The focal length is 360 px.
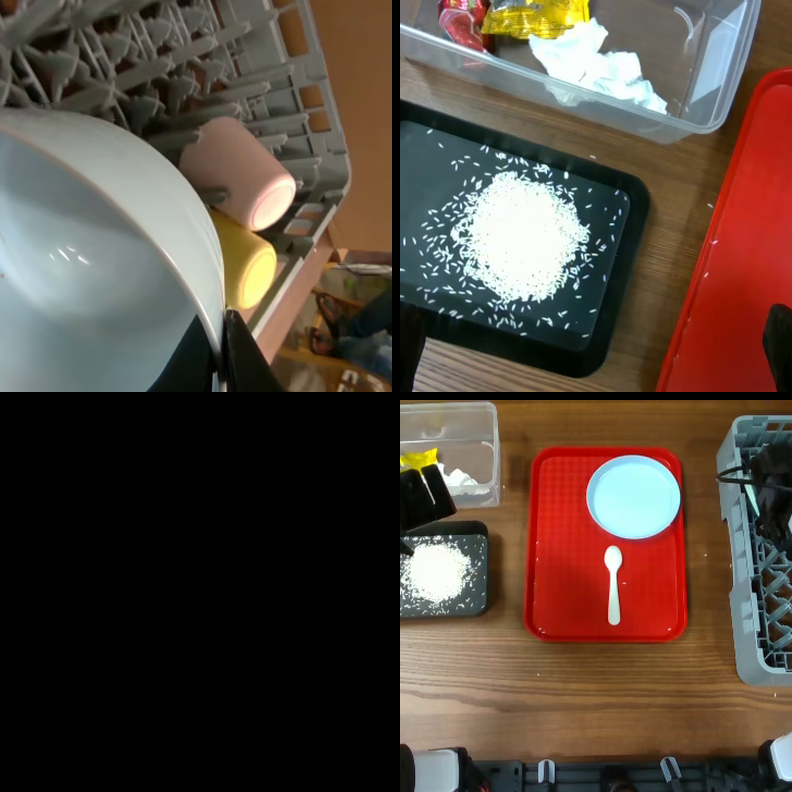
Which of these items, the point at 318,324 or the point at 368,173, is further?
the point at 318,324

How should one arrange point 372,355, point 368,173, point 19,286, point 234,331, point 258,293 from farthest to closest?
point 372,355 > point 368,173 > point 258,293 > point 19,286 > point 234,331

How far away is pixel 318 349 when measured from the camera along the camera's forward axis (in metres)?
1.659

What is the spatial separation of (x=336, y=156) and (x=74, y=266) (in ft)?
1.219

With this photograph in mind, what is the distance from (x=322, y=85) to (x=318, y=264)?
32.3 centimetres

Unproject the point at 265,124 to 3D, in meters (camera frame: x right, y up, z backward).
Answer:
(0.087, 0.088, -0.437)

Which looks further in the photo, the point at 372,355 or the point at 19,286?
the point at 372,355

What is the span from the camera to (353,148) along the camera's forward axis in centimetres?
49.8

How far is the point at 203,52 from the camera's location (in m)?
0.382

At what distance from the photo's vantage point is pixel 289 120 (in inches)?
17.25

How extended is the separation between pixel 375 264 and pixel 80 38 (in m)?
2.394

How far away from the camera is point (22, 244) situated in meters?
0.140

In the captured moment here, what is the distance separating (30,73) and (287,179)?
21.2 centimetres

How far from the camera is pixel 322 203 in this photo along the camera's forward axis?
420 mm

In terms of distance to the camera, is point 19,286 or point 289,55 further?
point 289,55

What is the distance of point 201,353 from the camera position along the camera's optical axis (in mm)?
68

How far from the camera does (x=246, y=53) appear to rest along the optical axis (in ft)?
1.383

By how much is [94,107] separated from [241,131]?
0.402ft

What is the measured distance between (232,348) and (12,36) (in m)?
0.259

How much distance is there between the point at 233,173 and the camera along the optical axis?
29.3cm

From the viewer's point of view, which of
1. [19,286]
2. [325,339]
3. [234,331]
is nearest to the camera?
[234,331]

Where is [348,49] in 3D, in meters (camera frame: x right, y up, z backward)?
(0.187, 0.179, -0.426)

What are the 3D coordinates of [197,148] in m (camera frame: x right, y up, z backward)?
(0.002, 0.040, -0.303)
